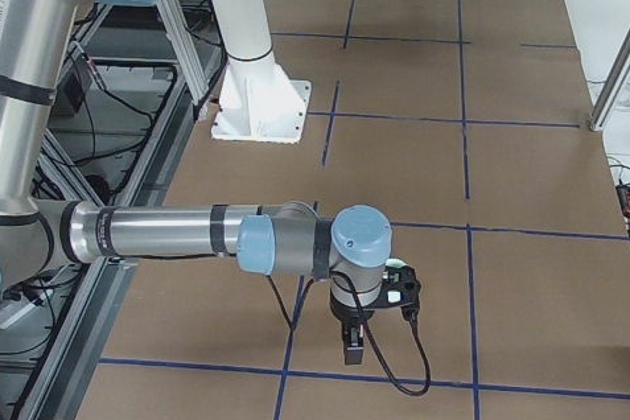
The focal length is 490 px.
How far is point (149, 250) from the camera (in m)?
0.73
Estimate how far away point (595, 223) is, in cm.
124.8
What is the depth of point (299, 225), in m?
0.62
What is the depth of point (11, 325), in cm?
186.1
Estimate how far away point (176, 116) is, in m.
2.64
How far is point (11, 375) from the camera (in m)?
1.76
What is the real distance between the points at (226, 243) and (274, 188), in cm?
60.3
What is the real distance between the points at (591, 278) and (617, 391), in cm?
26.8
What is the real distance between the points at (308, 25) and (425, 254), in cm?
104.5
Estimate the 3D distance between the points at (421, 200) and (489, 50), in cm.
71.8
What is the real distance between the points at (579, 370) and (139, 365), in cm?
93.0
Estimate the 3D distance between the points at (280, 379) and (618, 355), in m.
0.72
